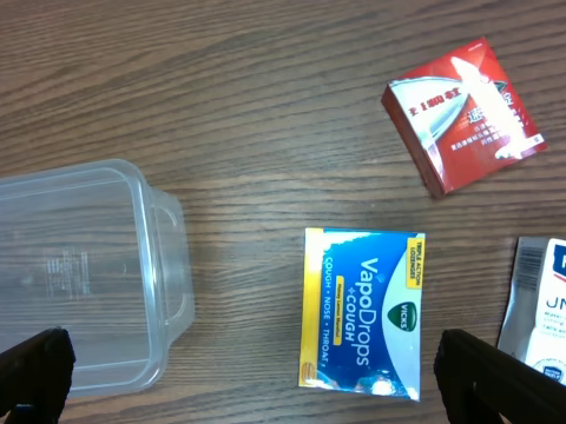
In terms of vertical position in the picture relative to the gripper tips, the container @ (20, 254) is further up.
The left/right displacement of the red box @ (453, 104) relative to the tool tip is 139 mm right.
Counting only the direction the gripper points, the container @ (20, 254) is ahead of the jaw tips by 221 mm.
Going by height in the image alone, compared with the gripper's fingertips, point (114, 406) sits lower.
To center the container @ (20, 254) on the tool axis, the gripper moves 207 mm left and 107 mm down.
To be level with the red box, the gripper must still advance 196 mm.
